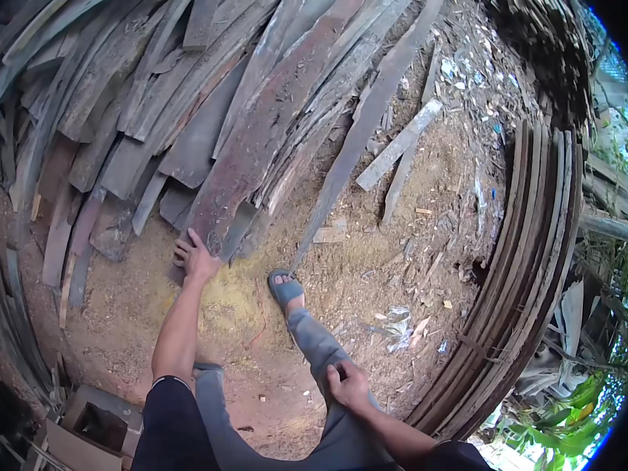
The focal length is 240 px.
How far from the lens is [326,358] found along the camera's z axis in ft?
1.934

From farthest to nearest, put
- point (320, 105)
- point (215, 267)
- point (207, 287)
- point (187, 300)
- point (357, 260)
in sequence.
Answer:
point (357, 260) → point (207, 287) → point (320, 105) → point (215, 267) → point (187, 300)

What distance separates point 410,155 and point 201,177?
32.02 inches

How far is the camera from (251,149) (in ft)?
1.962

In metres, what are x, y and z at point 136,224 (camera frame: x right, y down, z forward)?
(-0.549, -0.034, 0.602)

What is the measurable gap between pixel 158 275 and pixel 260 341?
19.93 inches

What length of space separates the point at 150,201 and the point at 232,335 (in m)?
0.620

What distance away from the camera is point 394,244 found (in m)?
1.032

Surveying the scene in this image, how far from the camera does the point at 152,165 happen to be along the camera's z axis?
0.621 meters

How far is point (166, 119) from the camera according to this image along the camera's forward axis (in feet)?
1.597

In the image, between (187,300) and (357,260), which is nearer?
(187,300)

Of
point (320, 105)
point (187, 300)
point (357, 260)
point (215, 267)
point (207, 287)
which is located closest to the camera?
point (187, 300)

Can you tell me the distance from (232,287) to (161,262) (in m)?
0.298

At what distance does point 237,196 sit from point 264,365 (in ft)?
2.622

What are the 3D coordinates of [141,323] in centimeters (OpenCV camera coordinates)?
(-72.2, 38.0, 77.7)

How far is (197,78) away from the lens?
0.491 metres

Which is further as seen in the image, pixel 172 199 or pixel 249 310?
pixel 249 310

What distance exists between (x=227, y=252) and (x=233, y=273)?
129mm

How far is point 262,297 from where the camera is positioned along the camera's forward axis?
916mm

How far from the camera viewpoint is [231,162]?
59.4 cm

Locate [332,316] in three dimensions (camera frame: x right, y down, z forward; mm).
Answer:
(82, 347, 993)

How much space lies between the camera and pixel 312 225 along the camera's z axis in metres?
0.818

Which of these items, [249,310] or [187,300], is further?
[249,310]
